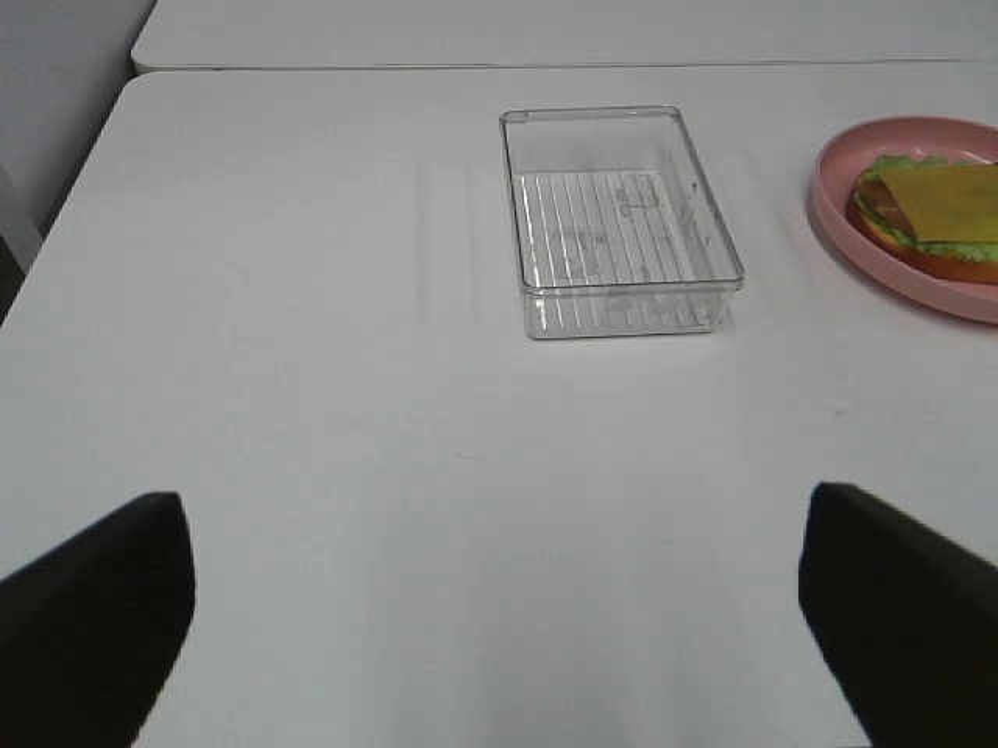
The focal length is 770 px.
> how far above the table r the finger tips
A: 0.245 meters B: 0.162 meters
A: 0.245 meters
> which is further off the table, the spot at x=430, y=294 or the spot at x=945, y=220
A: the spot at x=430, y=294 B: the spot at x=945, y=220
B: the spot at x=945, y=220
